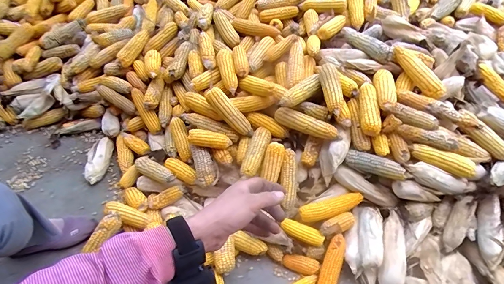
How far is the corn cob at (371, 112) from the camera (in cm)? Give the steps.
Edges: (365, 82), (372, 136)
Real span ≈ 14.9 cm
Span in pixels = √((372 - 365)² + (136 - 82)²) = 54 px
Focal length ≈ 320 px
Depth = focal length × real span / span in pixels = 320 × 14.9 / 54 = 88.3 cm
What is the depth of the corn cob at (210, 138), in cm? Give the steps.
Edges: (187, 136), (232, 143)
Real span ≈ 13.3 cm
Span in pixels = √((232 - 187)² + (143 - 136)²) = 46 px
Depth = focal length × real span / span in pixels = 320 × 13.3 / 46 = 92.5 cm
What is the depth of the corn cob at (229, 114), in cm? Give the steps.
Edges: (209, 89), (251, 136)
Real span ≈ 18.2 cm
Span in pixels = √((251 - 209)² + (136 - 89)²) = 63 px
Depth = focal length × real span / span in pixels = 320 × 18.2 / 63 = 92.4 cm
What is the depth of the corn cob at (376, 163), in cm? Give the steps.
Edges: (345, 158), (406, 172)
Real span ≈ 16.6 cm
Span in pixels = √((406 - 345)² + (172 - 158)²) = 63 px
Depth = focal length × real span / span in pixels = 320 × 16.6 / 63 = 84.3 cm
